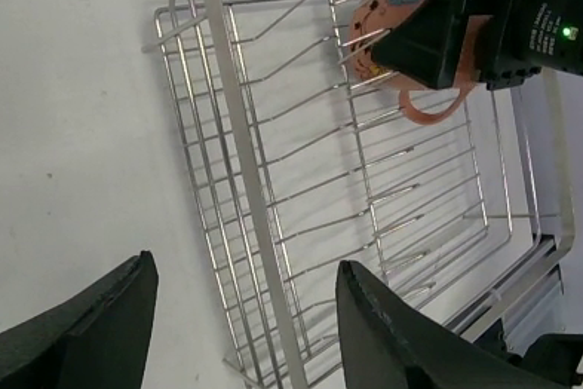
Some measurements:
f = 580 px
which way from the terracotta mug @ [390, 8] is the gripper in the image, left or right?
(1) left
(2) right
1
Is the rack @ [310, 174] too far for the gripper's fingertips, given they can travel 810 mm at most?
(1) Yes
(2) No
2
In this photo, which way must the terracotta mug @ [390, 8] travel vertically to reach the rack @ [310, 174]: up or down?
(1) up
(2) down
2
